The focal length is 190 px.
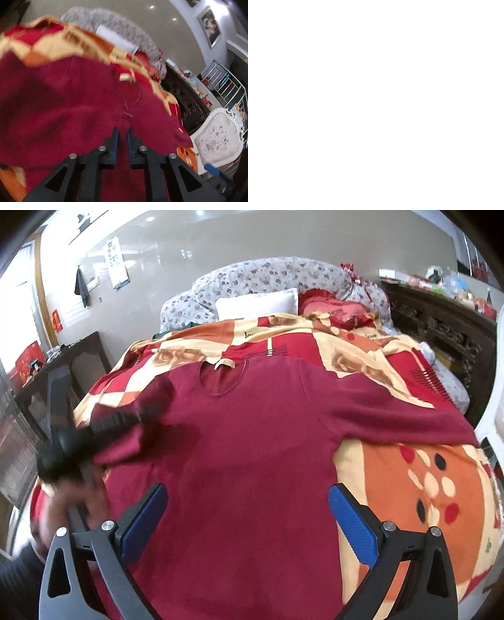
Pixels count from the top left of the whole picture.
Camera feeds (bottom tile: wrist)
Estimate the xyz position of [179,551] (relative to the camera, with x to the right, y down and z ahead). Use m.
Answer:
(-0.076, 0.136, 0.173)

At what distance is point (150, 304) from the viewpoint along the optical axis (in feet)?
3.71

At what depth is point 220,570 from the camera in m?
0.15

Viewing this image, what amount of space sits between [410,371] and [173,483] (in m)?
0.62

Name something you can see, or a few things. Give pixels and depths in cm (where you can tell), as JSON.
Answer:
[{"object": "red cushion", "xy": [327, 301], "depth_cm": 75.3}, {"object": "flowered grey quilt", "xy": [267, 275], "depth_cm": 76.2}, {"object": "white pillow", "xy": [256, 301], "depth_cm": 78.1}, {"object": "dark carved cabinet", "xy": [441, 325]}]

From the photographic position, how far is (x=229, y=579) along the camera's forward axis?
0.480 ft

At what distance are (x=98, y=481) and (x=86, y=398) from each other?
1.727 feet

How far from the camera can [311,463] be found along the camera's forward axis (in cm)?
22.3

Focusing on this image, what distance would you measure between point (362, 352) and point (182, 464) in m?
0.50

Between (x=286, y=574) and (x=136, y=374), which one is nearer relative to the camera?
(x=286, y=574)

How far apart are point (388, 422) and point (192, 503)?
0.995 ft

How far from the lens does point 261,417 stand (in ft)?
0.94

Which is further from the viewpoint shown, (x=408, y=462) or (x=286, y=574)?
(x=408, y=462)

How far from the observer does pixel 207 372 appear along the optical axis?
39.3 cm

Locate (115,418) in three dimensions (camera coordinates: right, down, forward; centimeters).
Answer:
(-13.8, -0.9, 16.7)

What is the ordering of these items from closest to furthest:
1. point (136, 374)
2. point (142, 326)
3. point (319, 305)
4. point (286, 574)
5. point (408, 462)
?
point (286, 574) → point (408, 462) → point (136, 374) → point (319, 305) → point (142, 326)

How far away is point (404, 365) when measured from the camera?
15.54 inches

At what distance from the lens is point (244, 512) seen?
7.82 inches
